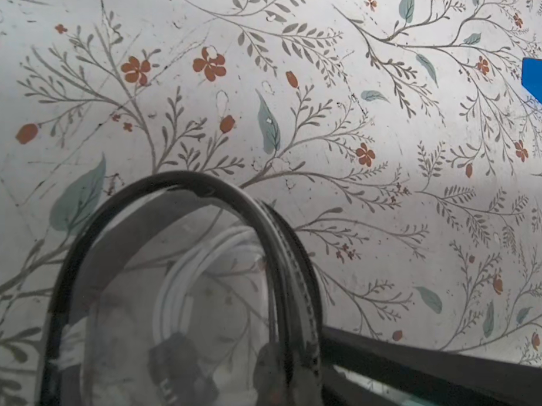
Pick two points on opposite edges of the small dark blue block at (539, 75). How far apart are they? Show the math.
Actual size ≈ 4.2 cm
Opposite edges: (539, 59), (539, 102)
Size in pixels = 102 − 59 = 43 px
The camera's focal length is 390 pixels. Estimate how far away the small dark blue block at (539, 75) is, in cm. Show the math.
Distance = focal length × actual size ÷ size in pixels = 390 × 4.2 ÷ 43 = 38.1 cm
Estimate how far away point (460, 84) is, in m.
0.301
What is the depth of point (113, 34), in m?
0.171
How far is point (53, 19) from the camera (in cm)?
16.0
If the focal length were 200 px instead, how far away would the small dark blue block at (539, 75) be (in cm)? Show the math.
Distance = focal length × actual size ÷ size in pixels = 200 × 4.2 ÷ 43 = 19.5 cm
